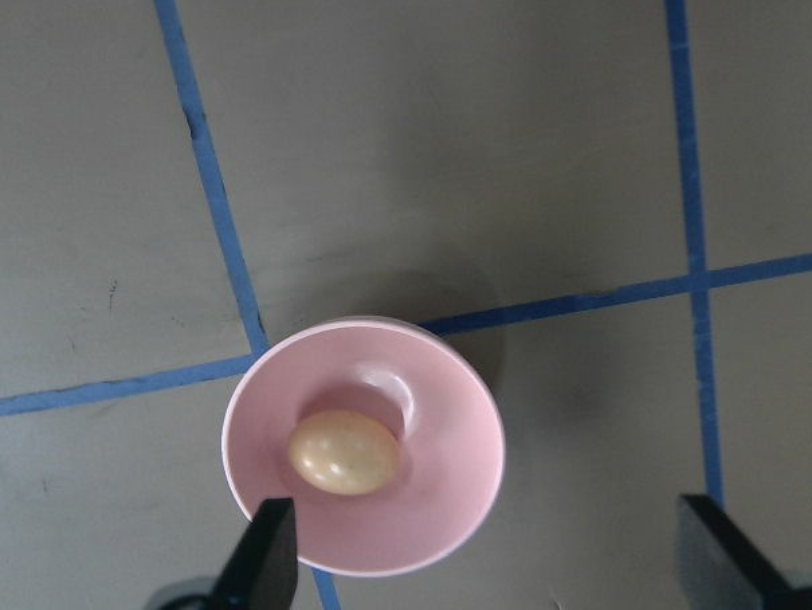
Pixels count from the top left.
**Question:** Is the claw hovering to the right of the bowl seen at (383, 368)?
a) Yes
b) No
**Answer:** a)

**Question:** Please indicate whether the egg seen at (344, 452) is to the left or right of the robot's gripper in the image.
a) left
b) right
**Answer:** a)

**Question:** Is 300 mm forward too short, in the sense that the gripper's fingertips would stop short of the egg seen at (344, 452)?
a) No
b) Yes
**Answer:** a)

